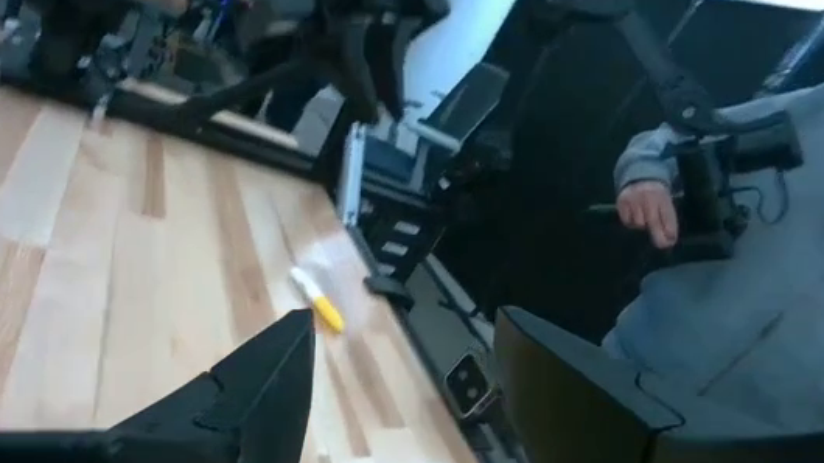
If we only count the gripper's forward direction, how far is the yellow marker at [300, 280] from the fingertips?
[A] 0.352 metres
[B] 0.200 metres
[A]
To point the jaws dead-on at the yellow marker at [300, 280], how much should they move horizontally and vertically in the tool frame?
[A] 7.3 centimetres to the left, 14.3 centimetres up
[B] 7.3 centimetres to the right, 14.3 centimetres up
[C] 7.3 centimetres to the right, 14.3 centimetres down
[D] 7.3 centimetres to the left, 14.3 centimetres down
[D]
